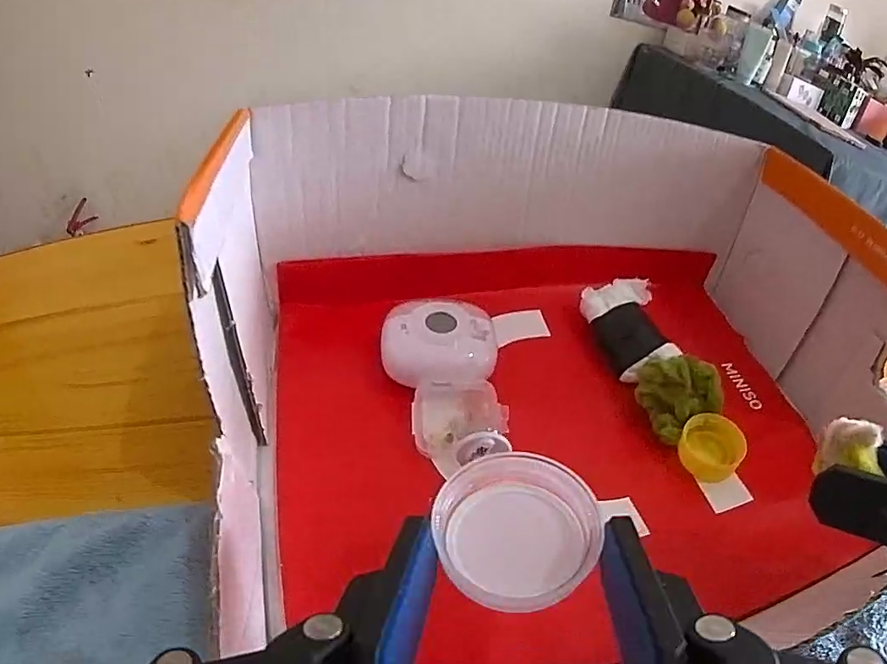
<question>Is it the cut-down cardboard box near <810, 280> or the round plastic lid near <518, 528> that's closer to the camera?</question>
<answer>round plastic lid</answer>
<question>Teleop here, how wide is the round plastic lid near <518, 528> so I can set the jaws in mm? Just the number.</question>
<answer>42</answer>
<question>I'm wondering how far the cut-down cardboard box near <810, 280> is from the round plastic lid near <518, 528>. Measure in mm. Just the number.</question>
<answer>219</answer>
